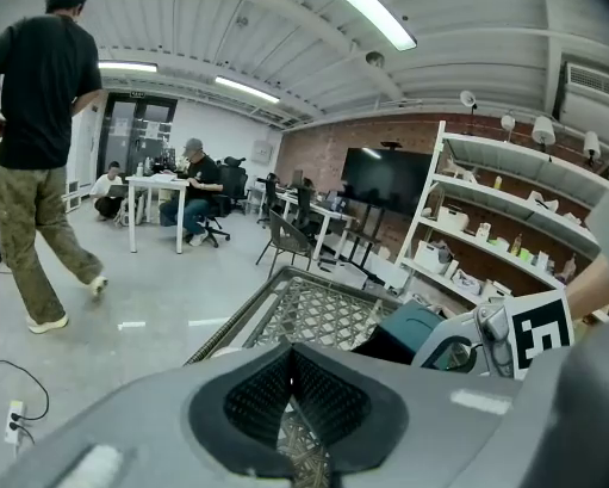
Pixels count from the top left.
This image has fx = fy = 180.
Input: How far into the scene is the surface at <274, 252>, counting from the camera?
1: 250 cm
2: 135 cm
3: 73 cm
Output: 1
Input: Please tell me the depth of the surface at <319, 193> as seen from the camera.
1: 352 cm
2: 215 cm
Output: 1
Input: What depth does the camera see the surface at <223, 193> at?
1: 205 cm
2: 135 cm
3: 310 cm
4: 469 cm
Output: 1
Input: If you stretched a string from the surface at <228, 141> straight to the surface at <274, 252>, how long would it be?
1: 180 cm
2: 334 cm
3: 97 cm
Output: 2
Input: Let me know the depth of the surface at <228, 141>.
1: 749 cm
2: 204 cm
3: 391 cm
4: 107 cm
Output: 3
